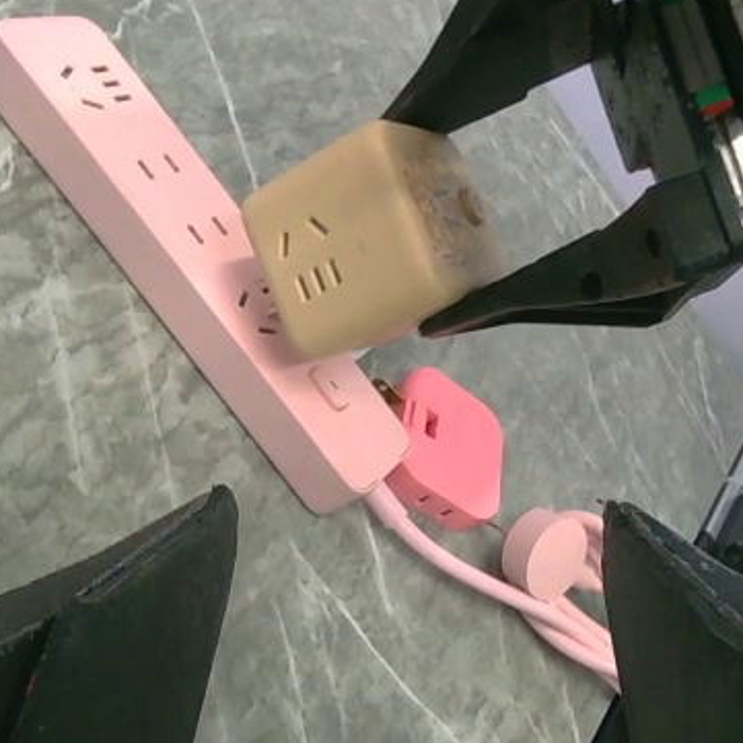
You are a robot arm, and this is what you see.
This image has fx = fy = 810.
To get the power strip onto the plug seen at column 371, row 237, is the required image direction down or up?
Down
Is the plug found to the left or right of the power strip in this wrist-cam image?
Right
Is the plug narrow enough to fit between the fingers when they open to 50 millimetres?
No
